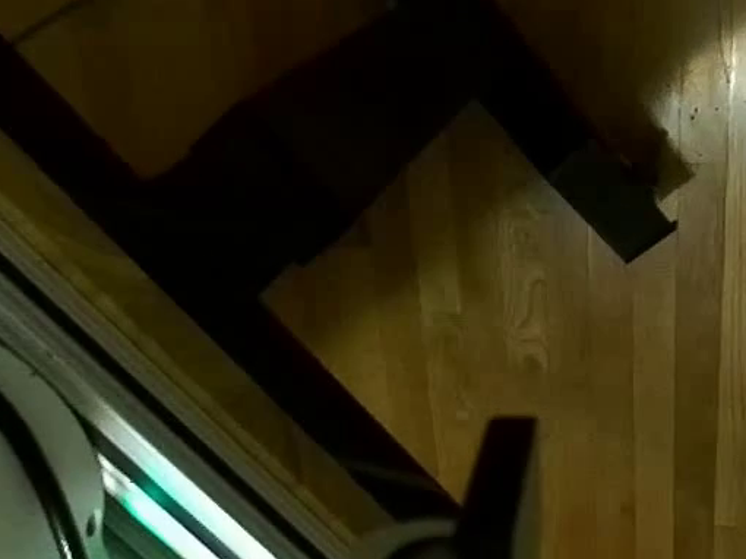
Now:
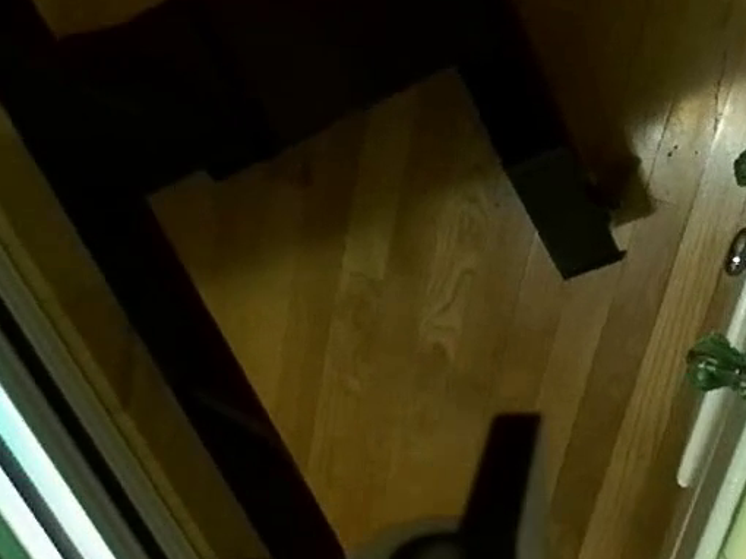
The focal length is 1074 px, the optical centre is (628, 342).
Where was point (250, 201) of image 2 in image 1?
[322, 273]
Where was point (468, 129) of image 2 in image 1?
[500, 149]
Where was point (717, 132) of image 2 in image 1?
[731, 84]
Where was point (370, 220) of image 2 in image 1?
[434, 259]
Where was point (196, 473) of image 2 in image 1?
[371, 520]
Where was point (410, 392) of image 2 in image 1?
[514, 407]
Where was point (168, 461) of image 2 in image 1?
[346, 515]
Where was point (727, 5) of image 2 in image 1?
out of view
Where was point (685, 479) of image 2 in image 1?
out of view
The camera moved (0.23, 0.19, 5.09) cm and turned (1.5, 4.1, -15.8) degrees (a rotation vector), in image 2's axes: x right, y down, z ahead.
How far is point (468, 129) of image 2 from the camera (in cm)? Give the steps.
Same point in image 1: (500, 149)
Lens distortion: small
Corrected for the turn = (500, 149) rotated by (-1.5, -4.1, 15.8) degrees = (477, 138)
Disparity in x = 477 − 468 = 9 px, too small to triangulate
Depth by eye ≈ 129.6 cm
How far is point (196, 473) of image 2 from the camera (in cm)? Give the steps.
Same point in image 1: (371, 520)
Lens distortion: small
Corrected for the turn = (371, 520) rotated by (-1.5, -4.1, 15.8) degrees = (244, 463)
Disparity in x = 244 − 196 = 48 px
Pixels from centre = 244 − 628 = -384 px
Depth = (focal length × move right − pixels from centre × move ahead) ÷ disparity = (1074 × 0.23 − (-384) × 5.09) ÷ 48 = (247.02 − (-1954.56)) ÷ 48 = 2201.58 ÷ 48 = 45.9 cm
